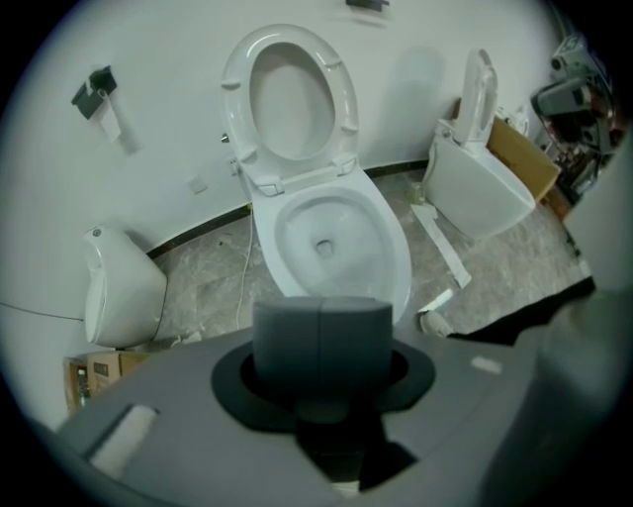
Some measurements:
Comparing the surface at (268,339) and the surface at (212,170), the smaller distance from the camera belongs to the surface at (268,339).
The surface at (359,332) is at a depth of 6.2 cm.
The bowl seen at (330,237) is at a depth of 59.0 cm.
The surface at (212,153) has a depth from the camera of 54.3 cm.
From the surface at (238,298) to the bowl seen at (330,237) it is 54.0 cm.
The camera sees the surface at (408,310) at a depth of 57.3 cm.
